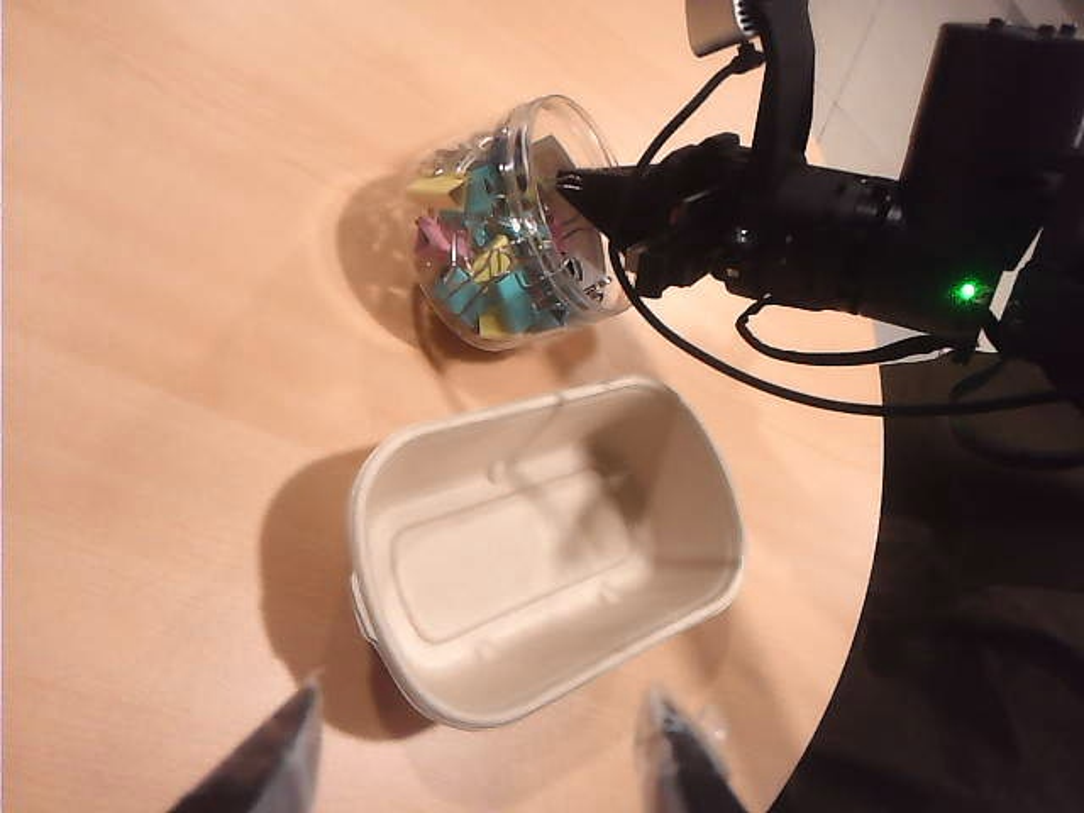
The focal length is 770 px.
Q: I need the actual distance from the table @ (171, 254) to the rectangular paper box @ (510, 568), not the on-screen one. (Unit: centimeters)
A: approx 19 centimeters
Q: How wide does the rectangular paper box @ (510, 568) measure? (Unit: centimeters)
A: I'd put it at 11 centimeters.
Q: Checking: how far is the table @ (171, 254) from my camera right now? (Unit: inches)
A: Its depth is about 12 inches.
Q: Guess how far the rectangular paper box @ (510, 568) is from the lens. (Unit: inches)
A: The rectangular paper box @ (510, 568) sits about 14 inches away.
